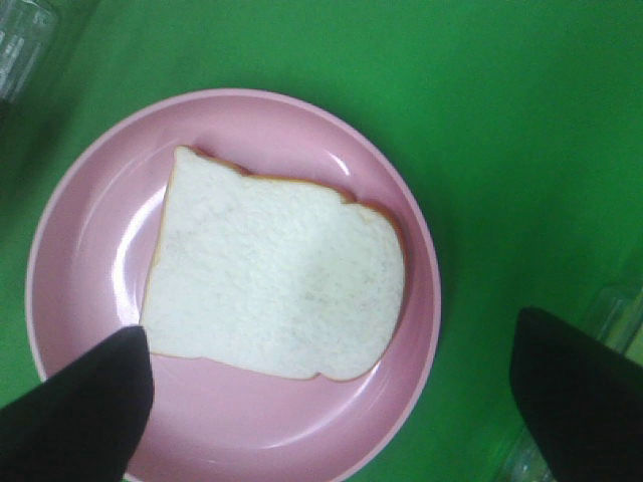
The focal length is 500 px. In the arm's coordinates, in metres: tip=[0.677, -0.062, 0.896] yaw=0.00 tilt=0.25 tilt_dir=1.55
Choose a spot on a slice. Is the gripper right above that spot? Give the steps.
Slice: at (276, 276)
Spot straight below the gripper: (313, 256)
Gap right in the picture ≈ -0.018 m
Gap up in the picture ≈ -0.011 m
Picture right, in the arm's axes = (cos(yaw), sin(yaw)) = (cos(0.00), sin(0.00)) = (1.000, 0.000)
Picture up, in the arm's axes = (-sin(yaw), cos(yaw)) = (0.000, 1.000)
Move = gap right * picture right + gap up * picture up = -0.018 * (1.000, 0.000) + (-0.011) * (0.000, 1.000) = (-0.018, -0.011) m
Goal = tip + move = (0.677, -0.062) + (-0.018, -0.011) = (0.659, -0.073) m
Length of the move = sqrt((-0.018)^2 + (-0.011)^2) = 0.021 m
Lined up (within 0.02 m)? 0.021 >= 0.02, so no
